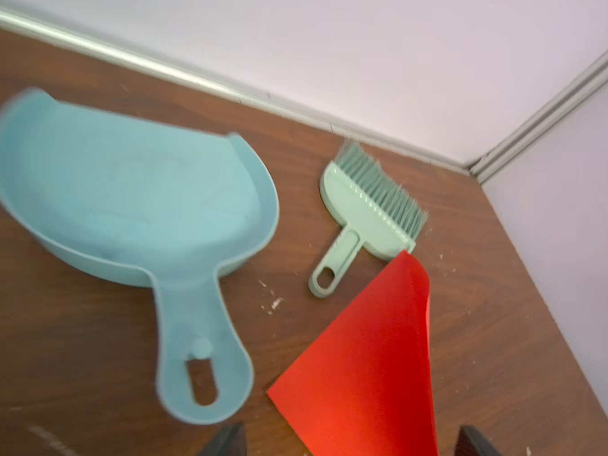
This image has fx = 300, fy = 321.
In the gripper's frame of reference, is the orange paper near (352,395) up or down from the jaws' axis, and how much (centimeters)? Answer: Down 8.6 cm
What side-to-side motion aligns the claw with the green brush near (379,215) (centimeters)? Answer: Right 3.4 cm
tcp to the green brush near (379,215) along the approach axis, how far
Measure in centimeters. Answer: Around 23.1 cm
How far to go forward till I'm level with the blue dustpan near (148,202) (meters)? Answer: Around 0.125 m
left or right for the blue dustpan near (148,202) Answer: Left
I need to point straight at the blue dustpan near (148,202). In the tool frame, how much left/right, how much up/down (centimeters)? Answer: Left 12.6 cm, up 3.1 cm
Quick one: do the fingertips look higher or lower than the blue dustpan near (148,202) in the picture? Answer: Lower
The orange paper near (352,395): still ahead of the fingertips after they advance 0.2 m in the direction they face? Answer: No
